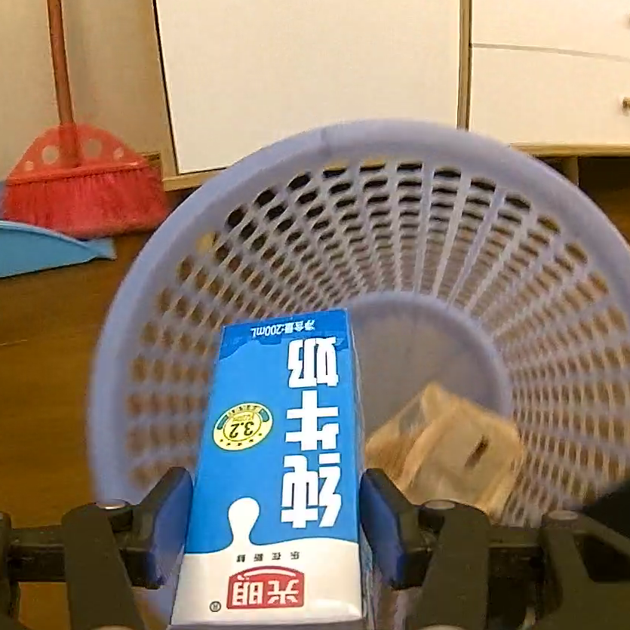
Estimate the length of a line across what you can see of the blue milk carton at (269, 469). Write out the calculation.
Actual size ~ 3.9 cm
Opposite edges: (196, 469), (359, 470)
Apparent size = sqrt((359 - 196)**2 + (470 - 469)**2) = 163 px
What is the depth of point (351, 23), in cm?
55.4
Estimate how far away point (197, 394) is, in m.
0.265
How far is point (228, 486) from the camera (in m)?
0.126
